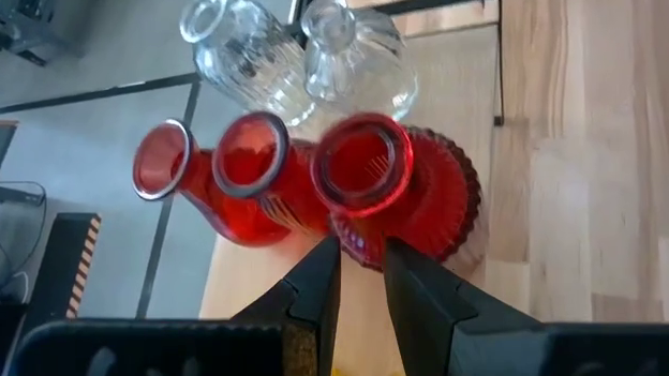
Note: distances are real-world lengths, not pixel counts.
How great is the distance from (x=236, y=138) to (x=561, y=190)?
296mm

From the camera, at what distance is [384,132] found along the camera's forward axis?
95 millimetres

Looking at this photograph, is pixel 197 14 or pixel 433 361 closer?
pixel 433 361

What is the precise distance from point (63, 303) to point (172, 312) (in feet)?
2.883

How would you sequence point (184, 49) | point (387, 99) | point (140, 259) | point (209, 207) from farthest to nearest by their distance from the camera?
point (184, 49) > point (140, 259) > point (387, 99) > point (209, 207)

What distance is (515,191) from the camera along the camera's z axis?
1.068 feet

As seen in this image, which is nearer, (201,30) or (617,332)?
(617,332)

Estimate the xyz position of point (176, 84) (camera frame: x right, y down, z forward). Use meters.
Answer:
(-0.973, -0.640, 2.131)

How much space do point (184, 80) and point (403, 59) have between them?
2.184 metres

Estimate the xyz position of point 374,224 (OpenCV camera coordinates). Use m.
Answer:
(0.013, 0.012, 0.113)

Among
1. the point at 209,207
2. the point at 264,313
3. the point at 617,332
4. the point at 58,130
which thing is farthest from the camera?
the point at 58,130

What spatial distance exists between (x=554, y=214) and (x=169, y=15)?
2757 mm

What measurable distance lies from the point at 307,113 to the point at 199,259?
156.9 cm

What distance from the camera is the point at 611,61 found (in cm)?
31.9

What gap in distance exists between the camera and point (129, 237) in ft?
6.300

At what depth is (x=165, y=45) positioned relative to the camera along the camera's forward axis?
90.93 inches

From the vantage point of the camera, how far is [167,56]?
7.418 ft

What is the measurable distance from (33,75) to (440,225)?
163.70 inches

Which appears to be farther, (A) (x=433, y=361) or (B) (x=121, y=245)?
(B) (x=121, y=245)

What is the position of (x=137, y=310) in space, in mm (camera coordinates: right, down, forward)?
(-994, 618, 1734)

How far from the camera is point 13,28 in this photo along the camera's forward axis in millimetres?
2780

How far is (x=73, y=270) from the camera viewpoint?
2.027m

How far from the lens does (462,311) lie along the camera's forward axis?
62 mm
